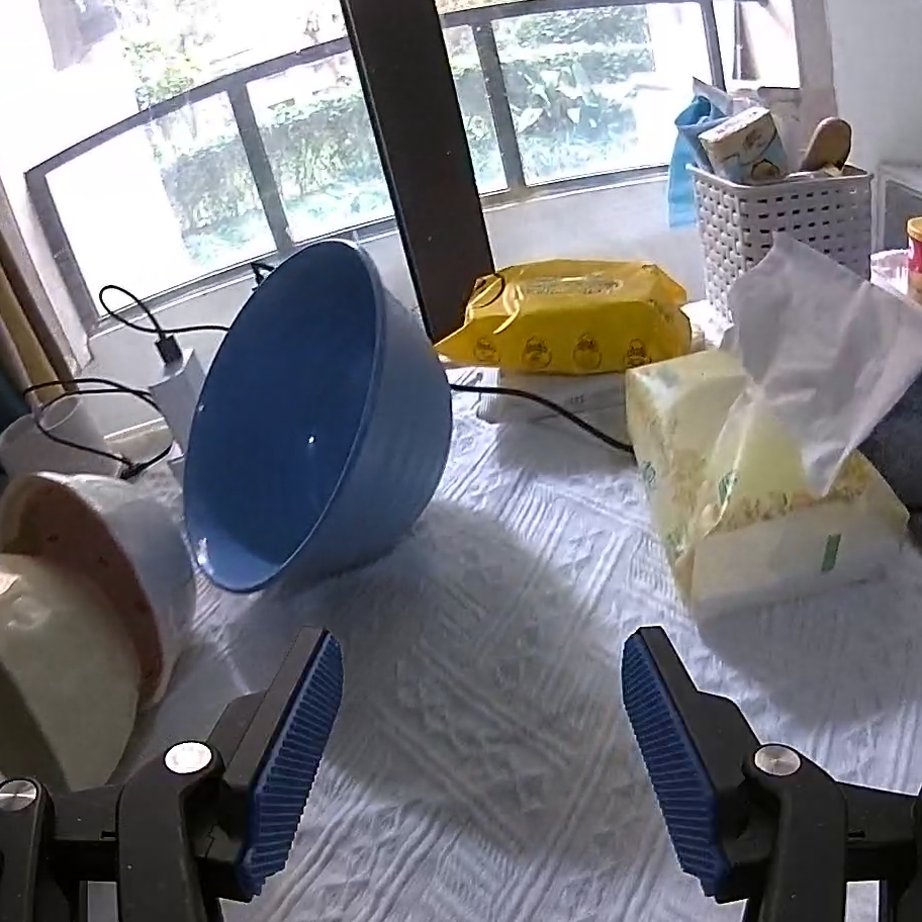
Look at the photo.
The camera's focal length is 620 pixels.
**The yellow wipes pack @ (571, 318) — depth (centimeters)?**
I'd say 34.1 centimeters.

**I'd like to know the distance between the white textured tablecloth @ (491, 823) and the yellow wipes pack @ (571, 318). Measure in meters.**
Roughly 0.262 meters.

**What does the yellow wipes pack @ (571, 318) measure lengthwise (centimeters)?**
Estimated 13.3 centimeters.

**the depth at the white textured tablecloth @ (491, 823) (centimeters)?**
About 18.5 centimeters from the camera.

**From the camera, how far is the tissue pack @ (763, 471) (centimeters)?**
21.0 centimeters from the camera.

